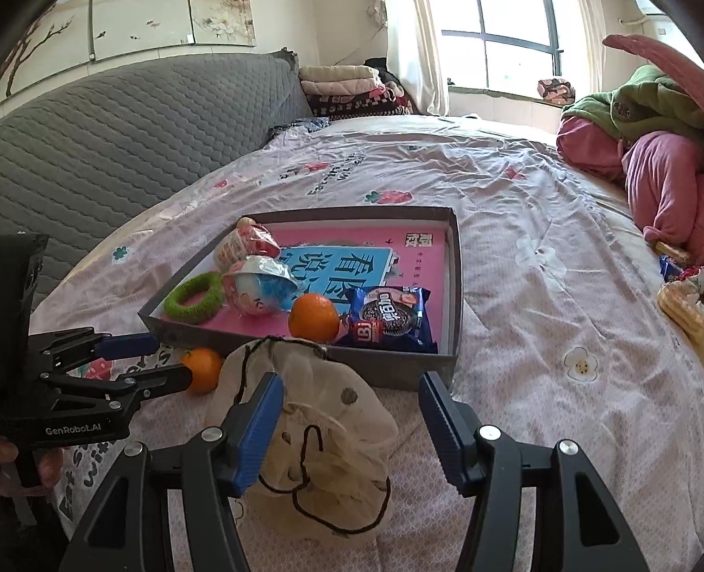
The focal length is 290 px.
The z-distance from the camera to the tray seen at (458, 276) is 0.22 m.
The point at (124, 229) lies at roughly 0.57 m from the camera.
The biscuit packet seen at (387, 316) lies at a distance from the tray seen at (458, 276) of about 0.07 m.
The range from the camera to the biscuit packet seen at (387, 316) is 0.19 m.
